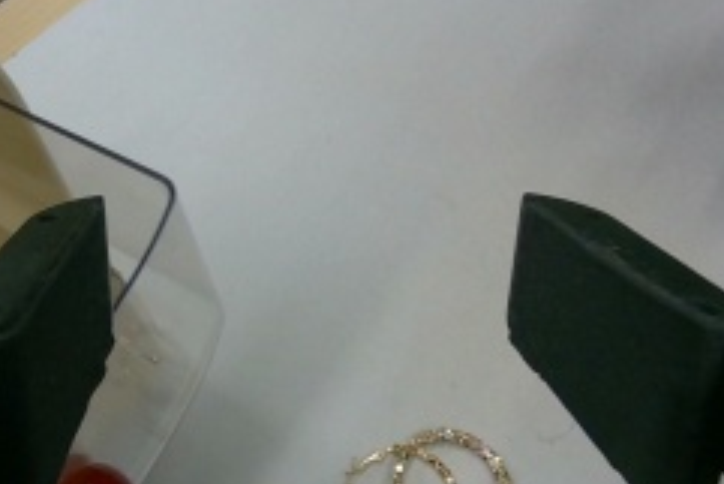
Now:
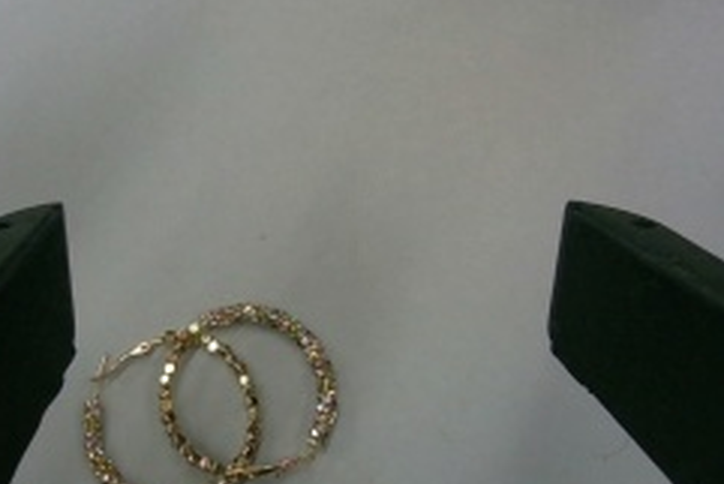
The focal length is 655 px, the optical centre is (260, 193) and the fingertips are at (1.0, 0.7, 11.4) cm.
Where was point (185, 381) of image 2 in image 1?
[409, 479]
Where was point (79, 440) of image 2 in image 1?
out of view
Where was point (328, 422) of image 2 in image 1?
out of view
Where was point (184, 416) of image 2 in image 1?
out of view
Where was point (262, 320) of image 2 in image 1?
[459, 439]
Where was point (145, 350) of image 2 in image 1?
[380, 456]
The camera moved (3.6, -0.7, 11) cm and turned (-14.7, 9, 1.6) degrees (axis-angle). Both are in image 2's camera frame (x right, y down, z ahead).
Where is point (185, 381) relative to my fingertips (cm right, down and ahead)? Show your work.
Match in image 1: (409, 479)
Lens distortion: small
With the camera's turn undone = (409, 479) rotated by (14.7, -9, -1.6) degrees = (301, 289)
Parallax in x = 301 - 185 = 116 px
Pixels from centre = 301 - 260 = 41 px
Depth = (focal length * move right - pixels from centre * move ahead) / parallax = (655 * 3.6 - 41 * 11) / 116 = (2358 - 451) / 116 = 1907 / 116 = 16.4 cm
Right of the camera = (x - centre x) * depth / focal length = (185 - 260) * 16.4 / 655 = -1.9 cm
Down from the camera = (y - centre y) * depth / focal length = (381 - 193) * 16.4 / 655 = 4.7 cm
From the fingertips = (right, down, depth) - fingertips = (-1.9, 4.7, 16.4) - (1.0, 0.7, 11.4) = (-2.9, 4.0, 5.0) cm
Between the fingers? no
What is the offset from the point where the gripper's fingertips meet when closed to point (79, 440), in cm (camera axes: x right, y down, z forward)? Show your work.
Match in image 1: out of view, so can't triangulate
Depth ~ 16.0 cm
Right of the camera = (x - centre x) * depth / focal length = (79 - 260) * 16.0 / 655 = -4.4 cm
Down from the camera = (y - centre y) * depth / focal length = (440 - 193) * 16.0 / 655 = 6.0 cm
From the fingertips = (right, down, depth) - fingertips = (-4.4, 6.0, 16.0) - (1.0, 0.7, 11.4) = (-5.4, 5.3, 4.6) cm
Between the fingers? no
